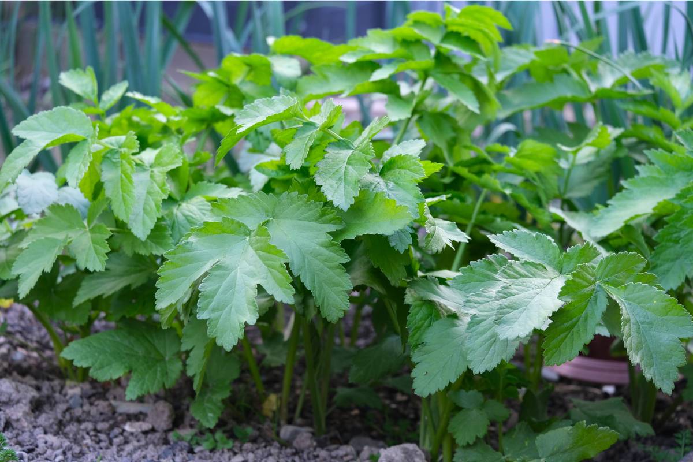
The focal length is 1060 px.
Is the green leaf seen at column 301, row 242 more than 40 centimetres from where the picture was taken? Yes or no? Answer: yes
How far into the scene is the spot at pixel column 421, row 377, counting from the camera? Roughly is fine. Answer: about 90 centimetres
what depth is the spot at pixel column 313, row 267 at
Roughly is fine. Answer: about 88 centimetres
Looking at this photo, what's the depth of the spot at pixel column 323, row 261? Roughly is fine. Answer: about 88 centimetres
